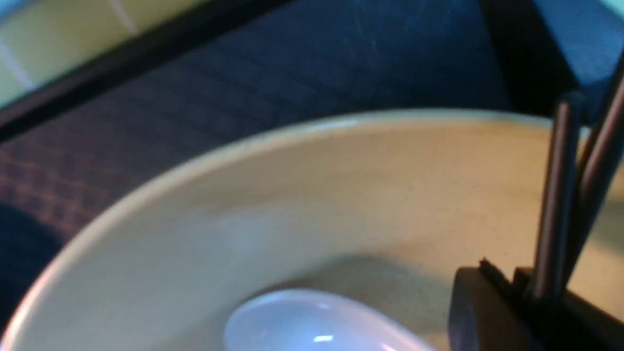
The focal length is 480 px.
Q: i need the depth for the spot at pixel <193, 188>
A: 11.6 centimetres
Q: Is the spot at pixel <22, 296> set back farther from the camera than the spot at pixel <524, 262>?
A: yes
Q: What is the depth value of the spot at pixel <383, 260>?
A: 17.6 centimetres
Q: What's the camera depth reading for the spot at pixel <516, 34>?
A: 15.2 centimetres
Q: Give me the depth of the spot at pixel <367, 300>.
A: 18.4 centimetres
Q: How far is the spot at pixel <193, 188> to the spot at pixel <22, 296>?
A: 13.7 centimetres
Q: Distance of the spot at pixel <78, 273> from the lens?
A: 12.4 centimetres
